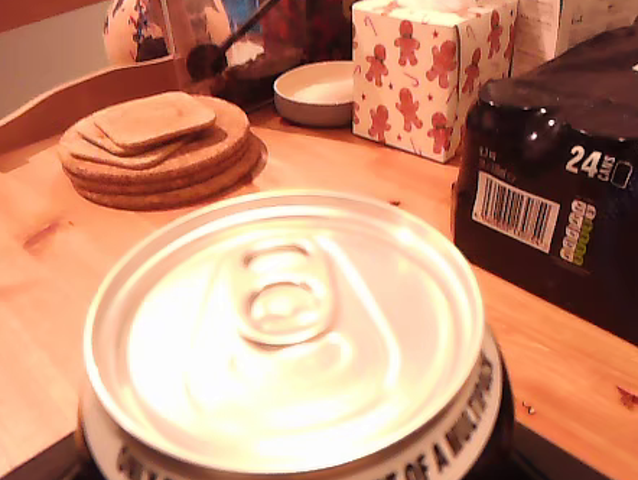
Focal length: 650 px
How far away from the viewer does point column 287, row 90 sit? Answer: Somewhere near 0.729 m.
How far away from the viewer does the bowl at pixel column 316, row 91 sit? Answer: Somewhere near 0.730 m.
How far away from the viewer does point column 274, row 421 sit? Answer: Somewhere near 0.072 m.
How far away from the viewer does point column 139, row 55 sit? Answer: Somewhere near 1.079 m.
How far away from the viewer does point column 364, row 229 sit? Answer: Somewhere near 0.101 m.
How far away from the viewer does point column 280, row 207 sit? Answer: Somewhere near 0.107 m.
